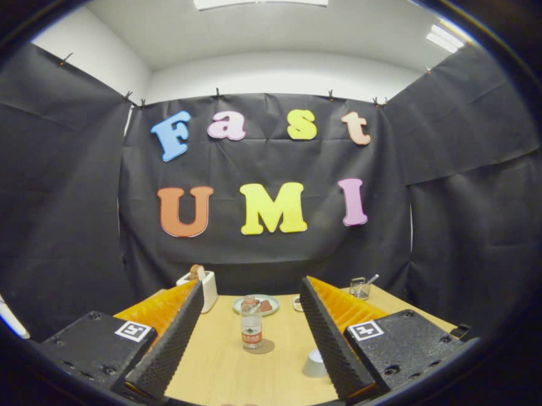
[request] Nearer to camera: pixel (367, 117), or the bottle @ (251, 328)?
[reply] the bottle @ (251, 328)
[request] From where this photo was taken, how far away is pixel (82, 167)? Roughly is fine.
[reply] approximately 71 cm
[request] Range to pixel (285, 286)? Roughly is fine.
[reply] approximately 98 cm
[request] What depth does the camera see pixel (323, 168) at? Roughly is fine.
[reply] approximately 116 cm
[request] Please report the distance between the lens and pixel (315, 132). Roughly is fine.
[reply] approximately 121 cm
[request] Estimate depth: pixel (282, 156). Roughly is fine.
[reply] approximately 116 cm
